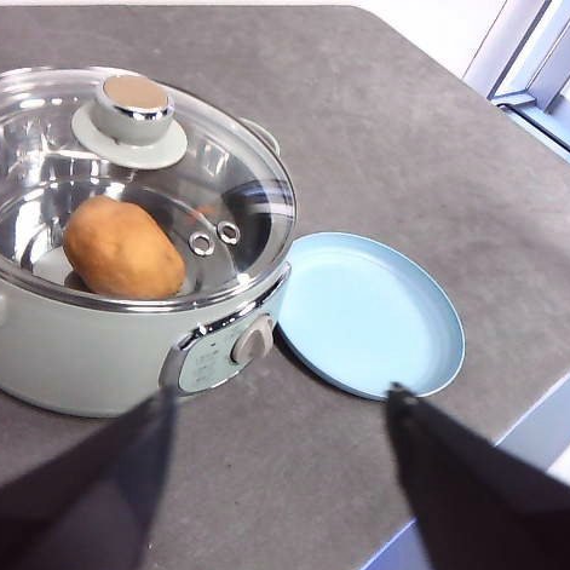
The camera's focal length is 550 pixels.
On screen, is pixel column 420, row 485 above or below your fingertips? Below
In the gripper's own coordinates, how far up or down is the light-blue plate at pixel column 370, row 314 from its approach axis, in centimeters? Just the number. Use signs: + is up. -13.9
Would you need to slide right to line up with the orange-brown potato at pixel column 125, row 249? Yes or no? No
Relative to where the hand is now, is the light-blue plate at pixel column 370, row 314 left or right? right
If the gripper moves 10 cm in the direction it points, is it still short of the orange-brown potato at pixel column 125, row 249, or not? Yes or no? Yes
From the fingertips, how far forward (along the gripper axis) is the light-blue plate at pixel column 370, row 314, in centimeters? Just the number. 38.4
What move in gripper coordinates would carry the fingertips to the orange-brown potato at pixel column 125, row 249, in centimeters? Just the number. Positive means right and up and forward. (-10.5, -3.1, 24.0)
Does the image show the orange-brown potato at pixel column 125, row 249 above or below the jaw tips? Above
